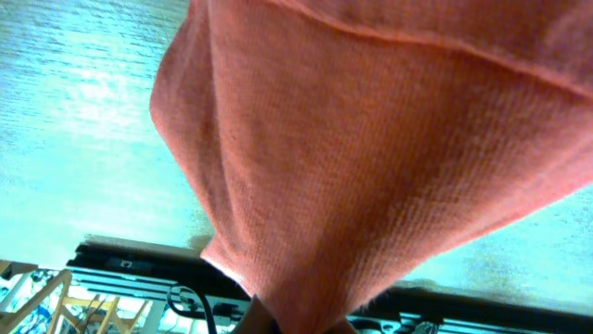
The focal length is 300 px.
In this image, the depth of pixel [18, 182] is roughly 21.5 centimetres.
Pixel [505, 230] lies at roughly 20.5 centimetres from the camera.
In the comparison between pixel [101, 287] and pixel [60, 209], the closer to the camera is pixel [60, 209].
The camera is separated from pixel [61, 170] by 20.1 centimetres.
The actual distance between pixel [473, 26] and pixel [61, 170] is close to 24.5 centimetres.
